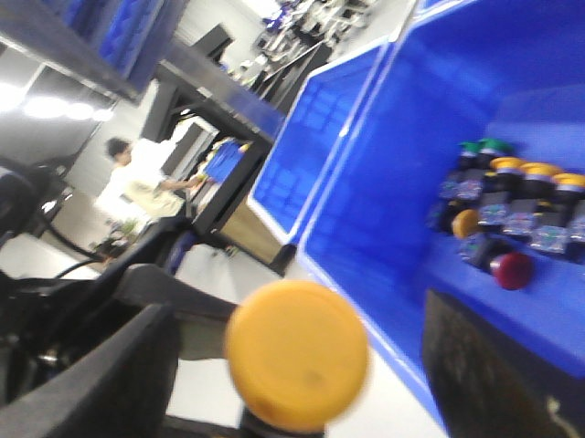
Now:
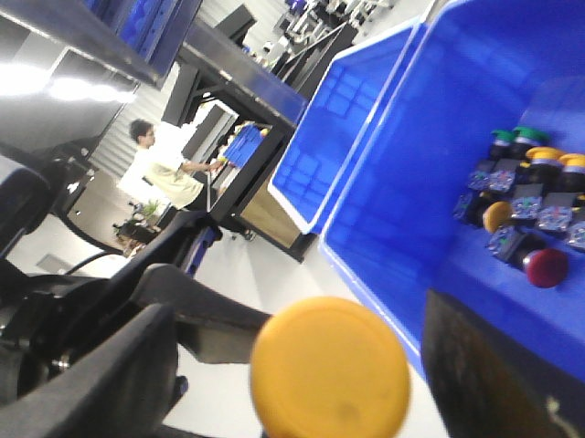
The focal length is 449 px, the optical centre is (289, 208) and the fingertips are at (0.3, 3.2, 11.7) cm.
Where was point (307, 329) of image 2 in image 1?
[278, 307]
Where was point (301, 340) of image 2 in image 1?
[272, 316]
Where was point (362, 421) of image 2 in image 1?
[326, 386]
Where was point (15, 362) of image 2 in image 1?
[4, 357]
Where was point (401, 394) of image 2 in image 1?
[361, 363]
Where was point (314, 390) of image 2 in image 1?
[284, 359]
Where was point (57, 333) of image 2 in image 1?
[43, 329]
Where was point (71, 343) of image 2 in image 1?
[58, 338]
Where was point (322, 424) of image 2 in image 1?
[291, 389]
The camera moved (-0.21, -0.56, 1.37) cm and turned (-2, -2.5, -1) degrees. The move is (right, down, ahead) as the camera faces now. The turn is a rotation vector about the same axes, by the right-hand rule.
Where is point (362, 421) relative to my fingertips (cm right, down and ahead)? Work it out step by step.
In image 1: (326, 386)
Lens distortion: small
Corrected for the turn = (326, 386) rotated by (2, 2.5, 1) degrees = (342, 370)
Disparity in y = 370 - 421 = -51 px
Pixels from centre = 370 - 208 = 162 px
Depth = (focal length × move down - pixels from centre × move ahead) / disparity = (449 × (-0.56) - 162 × 1.37) / (-51) = (-251.44 - 221.94) / (-51) = -473.38 / (-51) = 9.3 cm
Right of the camera = (x - centre x) × depth / focal length = (362 - 289) × 9.3 / 449 = 1.5 cm
Down from the camera = (y - centre y) × depth / focal length = (421 - 208) × 9.3 / 449 = 4.4 cm
From the fingertips = (right, down, depth) - fingertips = (1.5, 4.4, 9.3) - (0.3, 3.2, 11.7) = (1.2, 1.2, -2.4) cm
Would the fingertips close on that exact spot? maybe
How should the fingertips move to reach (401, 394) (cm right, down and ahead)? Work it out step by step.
In image 1: (361, 363)
Lens distortion: small
Corrected for the turn = (361, 363) rotated by (2, 2.5, 1) degrees = (378, 348)
Disparity in y = 348 - 394 = -46 px
Pixels from centre = 348 - 208 = 140 px
Depth = (focal length × move down - pixels from centre × move ahead) / disparity = (449 × (-0.56) - 140 × 1.37) / (-46) = (-251.44 - 191.8) / (-46) = -443.24 / (-46) = 9.6 cm
Right of the camera = (x - centre x) × depth / focal length = (401 - 289) × 9.6 / 449 = 2.4 cm
Down from the camera = (y - centre y) × depth / focal length = (394 - 208) × 9.6 / 449 = 4.0 cm
From the fingertips = (right, down, depth) - fingertips = (2.4, 4.0, 9.6) - (0.3, 3.2, 11.7) = (2.1, 0.8, -2.1) cm
Would the fingertips close on that exact spot? maybe
